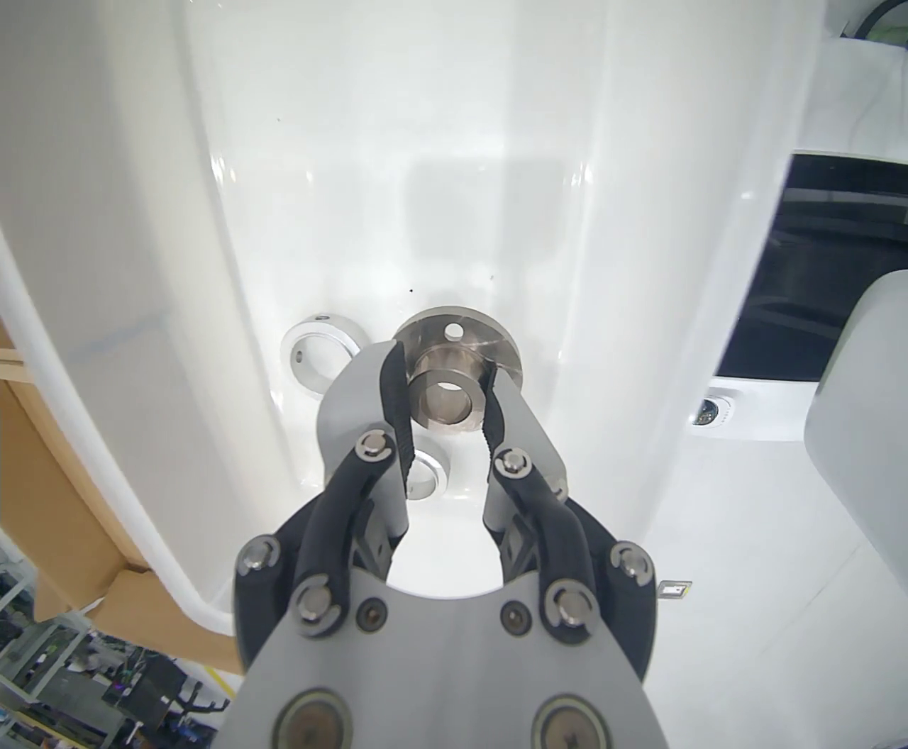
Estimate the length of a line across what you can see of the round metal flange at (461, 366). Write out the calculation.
Actual size ≈ 4.9 cm
Opposite edges: (448, 306), (475, 429)
Size in pixels = √((475 − 448)² + (429 − 306)²) = 126 px
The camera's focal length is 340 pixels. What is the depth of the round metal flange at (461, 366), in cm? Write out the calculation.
Depth = focal length × actual size ÷ size in pixels = 340 × 4.9 ÷ 126 = 13.2 cm
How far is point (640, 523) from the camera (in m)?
0.225
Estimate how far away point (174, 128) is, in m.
0.149
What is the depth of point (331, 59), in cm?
13.0
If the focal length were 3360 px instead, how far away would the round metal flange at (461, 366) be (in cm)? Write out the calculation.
Depth = focal length × actual size ÷ size in pixels = 3360 × 4.9 ÷ 126 = 130.7 cm
